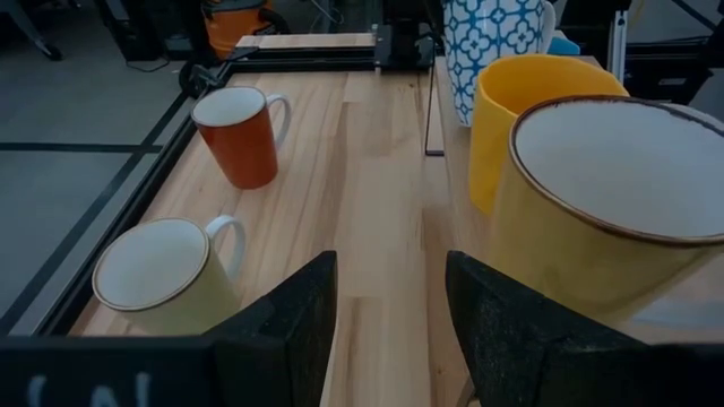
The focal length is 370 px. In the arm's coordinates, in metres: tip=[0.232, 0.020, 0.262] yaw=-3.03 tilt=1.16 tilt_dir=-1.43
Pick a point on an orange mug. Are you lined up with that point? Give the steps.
Orange mug: at (230, 114)
Where the gripper would land if lowered vertically: below the picture
Gap right in the picture ≈ -0.188 m
Gap up in the picture ≈ 0.346 m
Picture right, in the arm's axes = (cos(yaw), sin(yaw)) = (cos(-3.03), sin(-3.03)) = (-0.994, -0.111)
Picture up, in the arm's axes = (-sin(yaw), cos(yaw)) = (0.111, -0.994)
Move = gap right * picture right + gap up * picture up = -0.188 * (-0.994, -0.111) + 0.346 * (0.111, -0.994) = (0.225, -0.323) m
Goal = tip + move = (0.232, 0.020) + (0.225, -0.323) = (0.457, -0.303) m
Length of the move = sqrt(0.225^2 + (-0.323)^2) = 0.394 m
Lined up (within 0.02 m)? 0.394 >= 0.02, so no
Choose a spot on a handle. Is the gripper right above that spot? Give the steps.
Handle: at (215, 226)
Where the gripper would land if lowered vertically: below the picture
Gap right in the picture ≈ -0.164 m
Gap up in the picture ≈ 0.176 m
Picture right, in the arm's axes = (cos(yaw), sin(yaw)) = (cos(-3.03), sin(-3.03)) = (-0.994, -0.111)
Picture up, in the arm's axes = (-sin(yaw), cos(yaw)) = (0.111, -0.994)
Move = gap right * picture right + gap up * picture up = -0.164 * (-0.994, -0.111) + 0.176 * (0.111, -0.994) = (0.183, -0.157) m
Goal = tip + move = (0.232, 0.020) + (0.183, -0.157) = (0.415, -0.137) m
Length of the move = sqrt(0.183^2 + (-0.157)^2) = 0.241 m
Lined up (within 0.02 m)? 0.241 >= 0.02, so no
